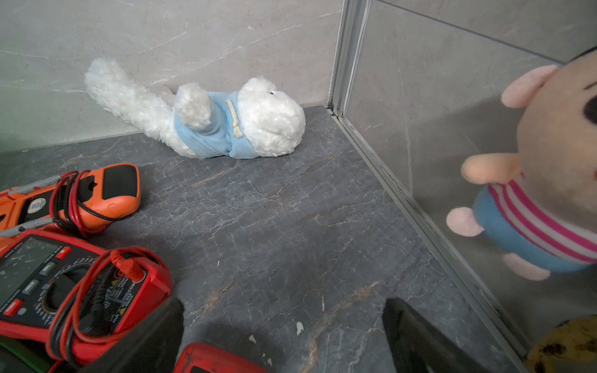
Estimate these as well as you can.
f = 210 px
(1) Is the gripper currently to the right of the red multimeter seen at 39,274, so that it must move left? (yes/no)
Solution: yes
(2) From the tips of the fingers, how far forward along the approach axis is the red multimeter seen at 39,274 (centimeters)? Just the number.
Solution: 7.3
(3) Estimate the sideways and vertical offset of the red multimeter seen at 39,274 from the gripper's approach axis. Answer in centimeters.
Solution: left by 22.9 and down by 6.5
